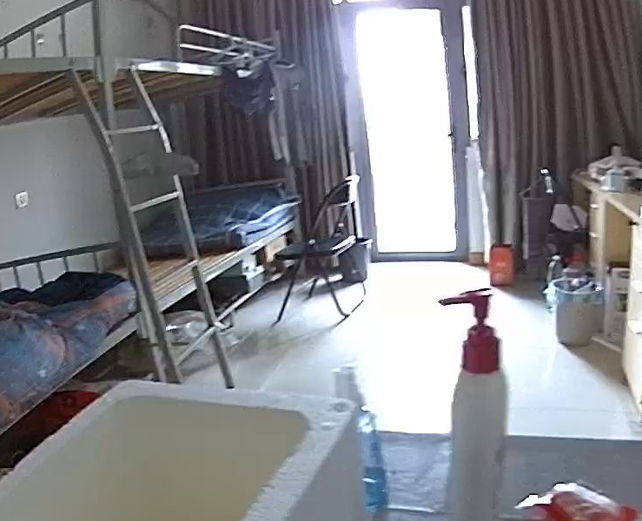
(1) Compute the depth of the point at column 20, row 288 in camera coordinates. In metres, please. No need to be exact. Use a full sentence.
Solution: The point at column 20, row 288 appears at a camera distance of 2.20 metres.
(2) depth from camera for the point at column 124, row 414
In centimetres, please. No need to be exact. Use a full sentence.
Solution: From where the picture was taken, the point at column 124, row 414 is about 31 centimetres away.
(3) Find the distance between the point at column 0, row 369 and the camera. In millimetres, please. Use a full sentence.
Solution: Looking through the camera, the point at column 0, row 369 is about 1221 millimetres away.
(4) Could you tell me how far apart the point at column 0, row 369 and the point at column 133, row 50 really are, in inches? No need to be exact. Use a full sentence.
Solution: The real-world distance between the point at column 0, row 369 and the point at column 133, row 50 is approximately 118 inches.
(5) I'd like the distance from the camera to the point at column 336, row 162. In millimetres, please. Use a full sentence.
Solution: The point at column 336, row 162 lies at roughly 3782 millimetres from the camera.
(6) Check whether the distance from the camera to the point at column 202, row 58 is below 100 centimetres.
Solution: no
